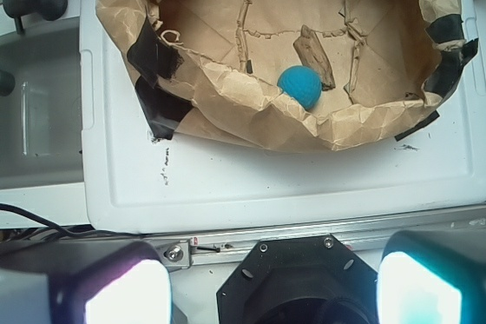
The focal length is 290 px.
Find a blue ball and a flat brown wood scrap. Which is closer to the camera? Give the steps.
Blue ball: pixel (299, 85), depth ≈ 25.4 cm
Flat brown wood scrap: pixel (312, 57), depth ≈ 28.8 cm
Comparison: 25.4 < 28.8
Closer: blue ball
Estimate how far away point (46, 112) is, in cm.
28.2
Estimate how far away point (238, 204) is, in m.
0.278
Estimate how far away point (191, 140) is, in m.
0.281
